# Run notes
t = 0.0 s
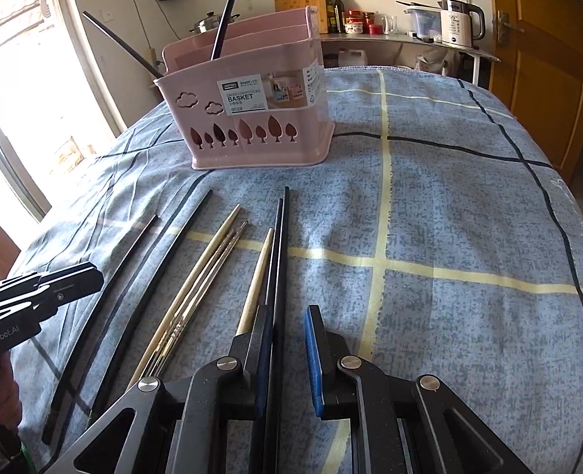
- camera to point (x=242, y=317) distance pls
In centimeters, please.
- about 13.4 centimetres
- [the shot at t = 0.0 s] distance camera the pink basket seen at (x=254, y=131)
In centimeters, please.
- about 21.3 centimetres
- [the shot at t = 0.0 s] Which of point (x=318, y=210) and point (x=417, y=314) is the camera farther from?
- point (x=318, y=210)
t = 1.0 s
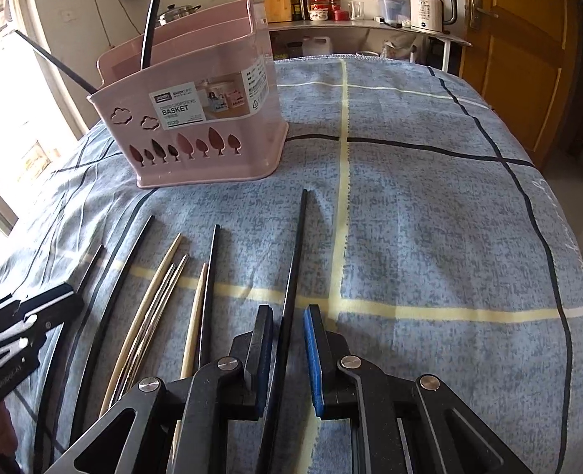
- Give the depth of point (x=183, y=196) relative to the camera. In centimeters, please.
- about 19.5 centimetres
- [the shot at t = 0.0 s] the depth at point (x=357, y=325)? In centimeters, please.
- about 12.0 centimetres
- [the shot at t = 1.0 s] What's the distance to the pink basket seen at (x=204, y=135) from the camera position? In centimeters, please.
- about 17.5 centimetres
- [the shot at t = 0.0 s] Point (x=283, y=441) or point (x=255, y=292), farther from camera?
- point (x=255, y=292)
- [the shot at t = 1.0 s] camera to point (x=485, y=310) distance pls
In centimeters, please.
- about 10.8 centimetres
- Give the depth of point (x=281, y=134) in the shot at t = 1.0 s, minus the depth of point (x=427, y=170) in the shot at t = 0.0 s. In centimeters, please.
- 3.7 centimetres
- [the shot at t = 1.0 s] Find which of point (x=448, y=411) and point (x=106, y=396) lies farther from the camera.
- point (x=106, y=396)
